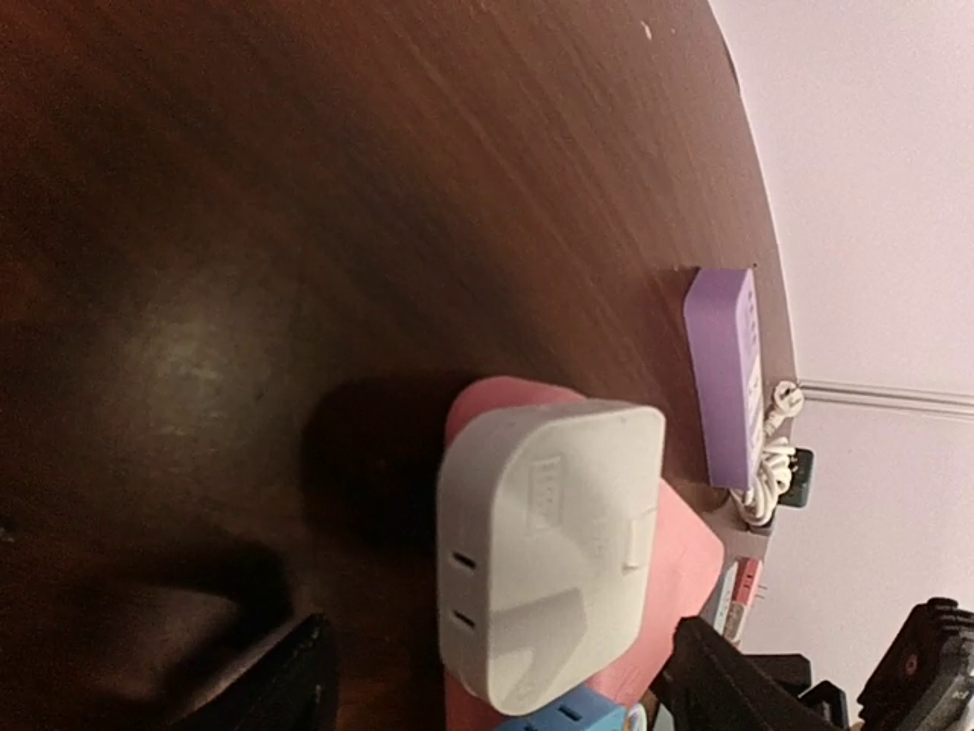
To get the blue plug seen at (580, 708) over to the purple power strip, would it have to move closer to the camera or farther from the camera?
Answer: farther
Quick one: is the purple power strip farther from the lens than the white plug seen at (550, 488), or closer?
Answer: farther
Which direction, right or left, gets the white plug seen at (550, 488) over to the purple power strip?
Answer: right
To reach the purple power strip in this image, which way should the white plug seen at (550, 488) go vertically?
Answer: up
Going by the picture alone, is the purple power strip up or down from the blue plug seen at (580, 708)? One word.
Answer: up
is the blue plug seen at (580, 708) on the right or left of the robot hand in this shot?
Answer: right
